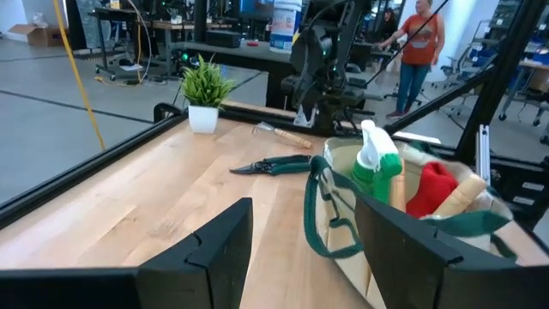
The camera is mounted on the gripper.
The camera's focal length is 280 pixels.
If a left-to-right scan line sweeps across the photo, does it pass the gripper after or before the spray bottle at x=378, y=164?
before
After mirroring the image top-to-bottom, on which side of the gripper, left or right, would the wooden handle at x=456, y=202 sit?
right
